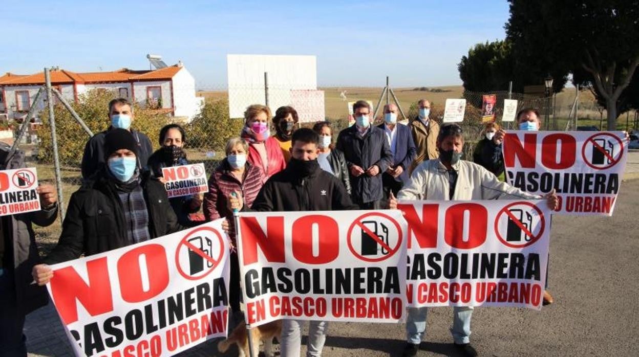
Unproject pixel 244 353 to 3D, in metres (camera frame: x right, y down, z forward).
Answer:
(-0.61, 1.42, 3.70)

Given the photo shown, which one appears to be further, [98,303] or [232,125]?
[232,125]

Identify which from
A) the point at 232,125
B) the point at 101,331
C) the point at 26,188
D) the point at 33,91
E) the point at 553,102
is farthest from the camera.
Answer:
the point at 33,91

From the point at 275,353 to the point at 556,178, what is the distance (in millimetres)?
3479

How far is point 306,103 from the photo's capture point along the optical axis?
7.90m

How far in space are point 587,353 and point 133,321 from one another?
3674 mm

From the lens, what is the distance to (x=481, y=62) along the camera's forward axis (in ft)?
127

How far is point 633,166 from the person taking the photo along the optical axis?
14.6 m

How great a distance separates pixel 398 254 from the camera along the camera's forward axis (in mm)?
3289

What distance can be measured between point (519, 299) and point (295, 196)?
6.34 ft

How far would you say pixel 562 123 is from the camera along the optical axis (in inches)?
770

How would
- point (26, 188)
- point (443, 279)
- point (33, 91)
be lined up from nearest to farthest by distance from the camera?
point (443, 279), point (26, 188), point (33, 91)

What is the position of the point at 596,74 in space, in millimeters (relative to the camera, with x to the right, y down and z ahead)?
(16592, -6216, 27391)

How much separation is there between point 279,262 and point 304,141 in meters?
0.89

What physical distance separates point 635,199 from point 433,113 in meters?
12.4

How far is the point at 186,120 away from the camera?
1928 cm

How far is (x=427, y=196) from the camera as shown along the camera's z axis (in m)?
3.83

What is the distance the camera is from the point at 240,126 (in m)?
14.4

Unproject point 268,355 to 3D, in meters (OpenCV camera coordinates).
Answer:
(-0.43, 1.48, 3.83)

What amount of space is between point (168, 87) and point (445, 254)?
4573cm

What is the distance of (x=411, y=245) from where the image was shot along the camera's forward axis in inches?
137

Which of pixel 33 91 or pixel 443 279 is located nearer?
pixel 443 279

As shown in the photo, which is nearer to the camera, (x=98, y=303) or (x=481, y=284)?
(x=98, y=303)
